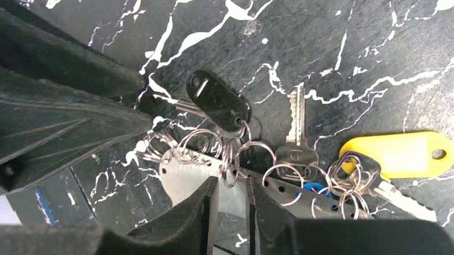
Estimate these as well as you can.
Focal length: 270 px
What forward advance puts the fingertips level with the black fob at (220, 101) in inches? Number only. 1.8
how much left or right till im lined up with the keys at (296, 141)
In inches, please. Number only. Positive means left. -1.5
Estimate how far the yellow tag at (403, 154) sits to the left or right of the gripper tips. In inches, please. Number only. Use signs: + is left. -3.3
